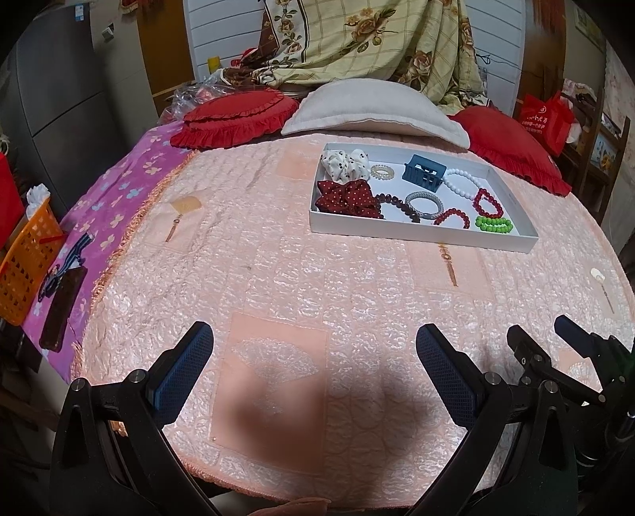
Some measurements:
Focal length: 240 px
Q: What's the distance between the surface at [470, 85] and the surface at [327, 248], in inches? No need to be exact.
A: Around 44 in
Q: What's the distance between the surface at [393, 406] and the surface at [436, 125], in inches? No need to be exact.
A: Around 21 in
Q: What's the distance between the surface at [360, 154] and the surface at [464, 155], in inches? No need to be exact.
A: Around 11 in
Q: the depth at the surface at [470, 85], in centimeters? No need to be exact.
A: Around 72 cm
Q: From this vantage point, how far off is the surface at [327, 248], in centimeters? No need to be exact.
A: Around 28 cm
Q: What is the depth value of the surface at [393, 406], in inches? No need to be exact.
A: Around 7 in
